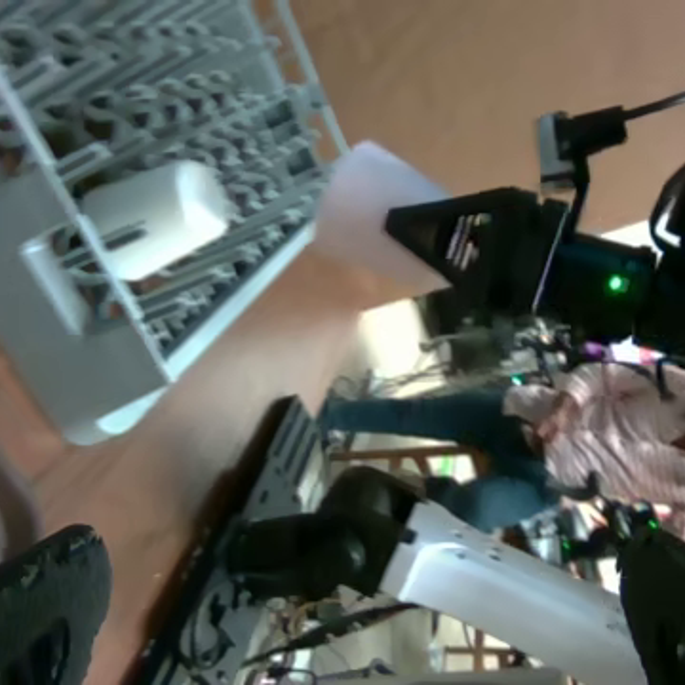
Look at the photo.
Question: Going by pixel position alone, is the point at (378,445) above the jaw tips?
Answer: Yes.

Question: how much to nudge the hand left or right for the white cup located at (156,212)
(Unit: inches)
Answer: It comes to 5.5 in left.

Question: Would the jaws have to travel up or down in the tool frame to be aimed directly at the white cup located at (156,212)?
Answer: The gripper should go down.

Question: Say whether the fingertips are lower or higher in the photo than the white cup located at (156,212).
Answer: The fingertips are lower in the photo.

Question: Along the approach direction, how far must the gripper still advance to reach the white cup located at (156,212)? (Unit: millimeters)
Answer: Close to 344 mm.

